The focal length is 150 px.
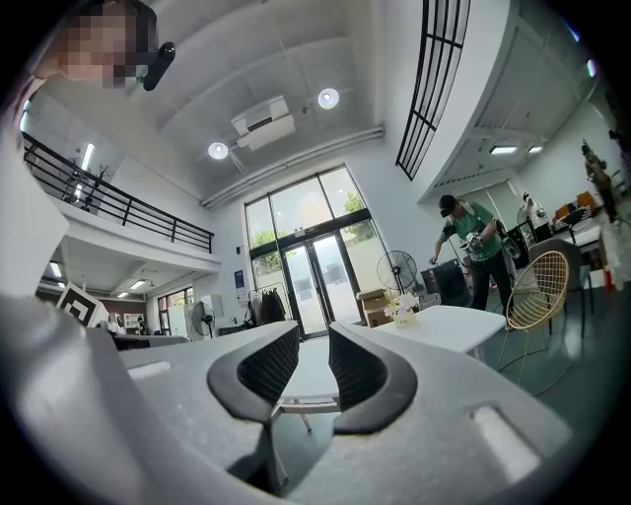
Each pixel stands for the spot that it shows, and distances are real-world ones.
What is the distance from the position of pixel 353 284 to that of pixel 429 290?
1.578m

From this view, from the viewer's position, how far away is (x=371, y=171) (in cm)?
360.1

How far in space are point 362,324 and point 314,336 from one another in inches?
45.21

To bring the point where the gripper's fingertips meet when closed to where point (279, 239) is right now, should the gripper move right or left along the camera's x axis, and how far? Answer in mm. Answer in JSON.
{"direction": "left", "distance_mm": 857}

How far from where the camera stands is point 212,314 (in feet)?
10.697

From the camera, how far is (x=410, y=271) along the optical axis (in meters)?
2.732

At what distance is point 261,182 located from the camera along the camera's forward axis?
170.41 inches

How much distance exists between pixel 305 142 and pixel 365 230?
10.897ft

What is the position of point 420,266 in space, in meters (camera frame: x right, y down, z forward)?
(2.327, 0.381, 2.768)

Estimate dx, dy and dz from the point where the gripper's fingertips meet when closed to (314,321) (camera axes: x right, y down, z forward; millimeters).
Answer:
(70, 1638, 3197)

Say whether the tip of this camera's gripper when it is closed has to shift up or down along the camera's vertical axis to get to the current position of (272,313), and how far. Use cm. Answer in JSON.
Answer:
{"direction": "down", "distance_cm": 130.8}

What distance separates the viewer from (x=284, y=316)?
3.021 metres

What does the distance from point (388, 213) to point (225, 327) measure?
193.34 inches

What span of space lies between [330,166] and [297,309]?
4.103m

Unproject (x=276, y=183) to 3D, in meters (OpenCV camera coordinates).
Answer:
(-1.060, -1.984, 4.295)

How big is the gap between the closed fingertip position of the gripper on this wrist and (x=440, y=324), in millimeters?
762

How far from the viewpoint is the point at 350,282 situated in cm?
332.7

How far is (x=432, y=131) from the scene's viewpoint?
1871mm

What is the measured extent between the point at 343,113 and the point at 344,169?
1750 mm

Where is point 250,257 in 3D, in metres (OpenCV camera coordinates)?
(-1.704, 0.254, 4.049)

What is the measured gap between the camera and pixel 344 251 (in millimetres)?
3534

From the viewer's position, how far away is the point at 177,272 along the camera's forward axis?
3665 mm
